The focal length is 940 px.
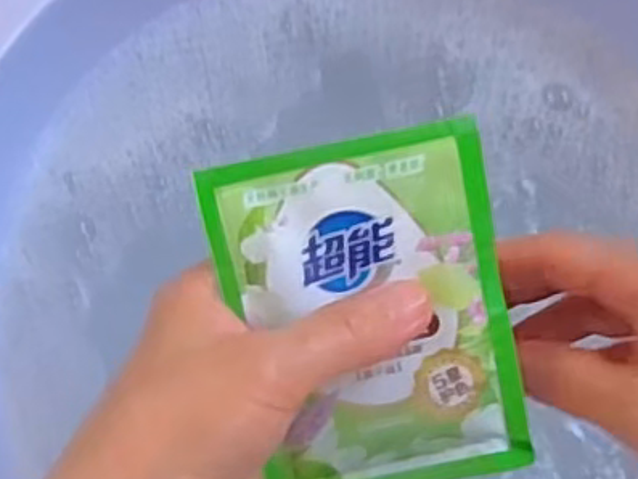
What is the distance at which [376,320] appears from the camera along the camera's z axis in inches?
9.82

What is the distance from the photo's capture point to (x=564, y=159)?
481 mm

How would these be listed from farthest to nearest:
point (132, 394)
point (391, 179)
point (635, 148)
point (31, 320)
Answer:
point (635, 148)
point (31, 320)
point (391, 179)
point (132, 394)

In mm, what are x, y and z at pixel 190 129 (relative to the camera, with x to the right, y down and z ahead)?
(-65, -56, 473)

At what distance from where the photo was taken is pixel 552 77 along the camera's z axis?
0.490m

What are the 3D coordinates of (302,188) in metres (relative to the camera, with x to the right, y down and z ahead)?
(-0.005, -0.014, 0.259)

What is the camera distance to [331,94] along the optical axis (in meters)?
0.485

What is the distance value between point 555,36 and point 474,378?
0.284 meters

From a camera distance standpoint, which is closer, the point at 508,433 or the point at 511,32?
the point at 508,433

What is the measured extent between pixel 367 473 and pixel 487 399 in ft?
0.140

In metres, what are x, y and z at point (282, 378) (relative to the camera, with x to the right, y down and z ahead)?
(-0.009, 0.035, 0.238)

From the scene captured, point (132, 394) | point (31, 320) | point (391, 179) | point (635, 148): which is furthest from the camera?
point (635, 148)

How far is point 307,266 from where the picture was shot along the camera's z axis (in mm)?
262

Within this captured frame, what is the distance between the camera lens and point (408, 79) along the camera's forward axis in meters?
0.488

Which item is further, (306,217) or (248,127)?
(248,127)

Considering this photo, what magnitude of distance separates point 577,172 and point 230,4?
7.85 inches

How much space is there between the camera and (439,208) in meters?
0.258

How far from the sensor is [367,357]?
0.812ft

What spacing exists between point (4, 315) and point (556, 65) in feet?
1.000

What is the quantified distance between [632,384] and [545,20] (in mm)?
287

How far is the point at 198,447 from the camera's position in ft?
0.745

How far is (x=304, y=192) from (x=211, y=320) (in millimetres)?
44

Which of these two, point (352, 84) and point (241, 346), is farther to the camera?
point (352, 84)
